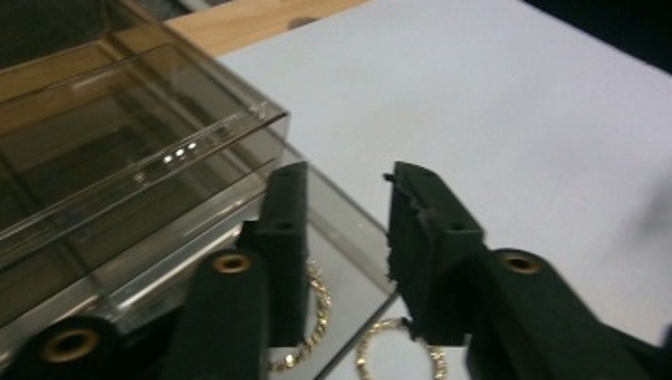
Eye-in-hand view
The camera is separated from the spot at 444,154 by 31 cm.
The distance from the camera to the spot at 632,246 comes out to 29 cm.
Of the spot at 392,359 and the spot at 454,340, the one nearer the lens is the spot at 454,340.
The camera is separated from the spot at 156,334 by 7 cm.
The distance from the camera to the spot at 473,238 is 8 cm.
The estimated depth of the spot at 502,62 from the camera is 42 cm.
The estimated distance from the spot at 392,359 to the spot at 444,154 is 16 cm.
